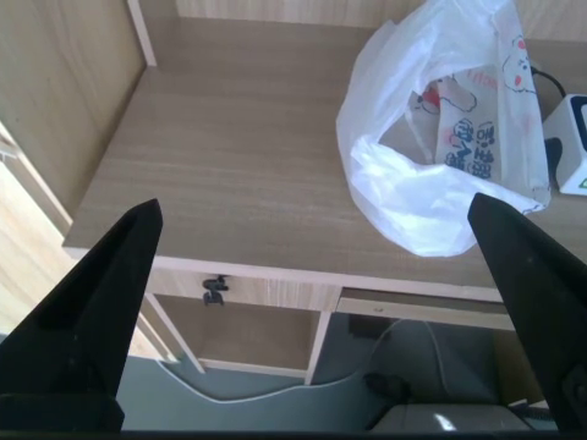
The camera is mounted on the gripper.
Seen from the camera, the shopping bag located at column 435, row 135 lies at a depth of 55 cm.
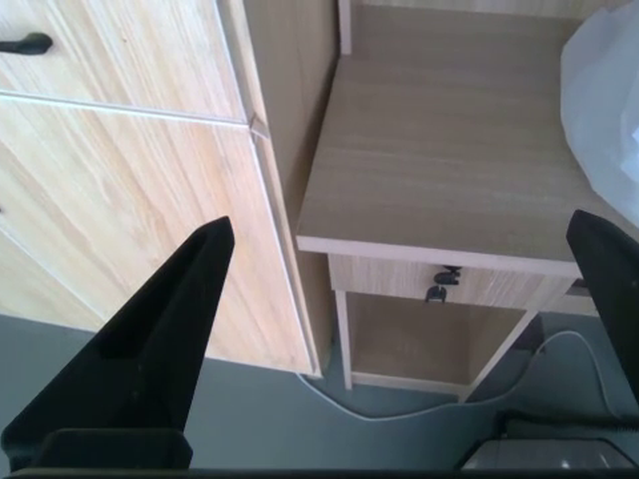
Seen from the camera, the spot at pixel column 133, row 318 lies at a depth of 9 cm.
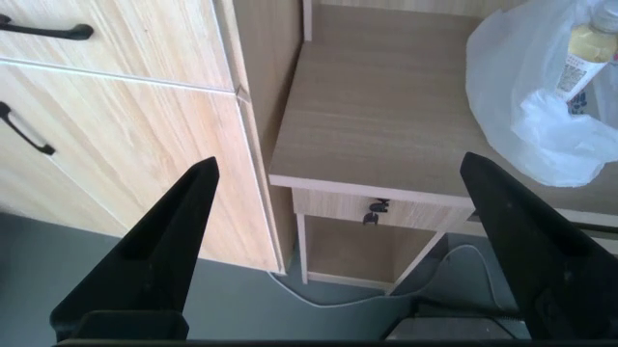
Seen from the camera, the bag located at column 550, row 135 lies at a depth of 38 cm.
